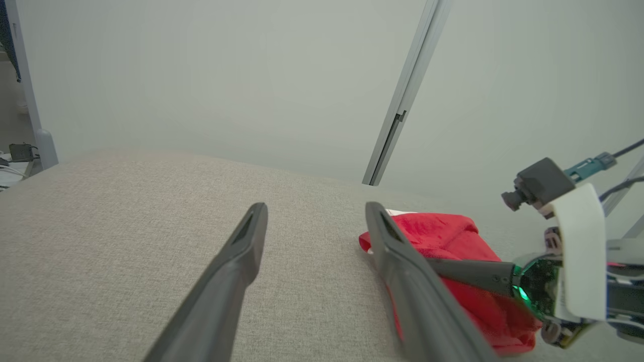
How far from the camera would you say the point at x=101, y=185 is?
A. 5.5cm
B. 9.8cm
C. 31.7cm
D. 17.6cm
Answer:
C.
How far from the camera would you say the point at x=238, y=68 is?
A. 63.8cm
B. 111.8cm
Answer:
A.
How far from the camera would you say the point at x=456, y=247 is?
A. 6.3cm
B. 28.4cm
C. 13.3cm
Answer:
B.
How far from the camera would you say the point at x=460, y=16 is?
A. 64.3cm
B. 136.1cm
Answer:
A.
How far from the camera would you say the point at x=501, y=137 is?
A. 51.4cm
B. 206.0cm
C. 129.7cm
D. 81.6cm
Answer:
D.
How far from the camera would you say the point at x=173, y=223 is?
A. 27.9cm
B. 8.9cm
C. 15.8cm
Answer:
A.
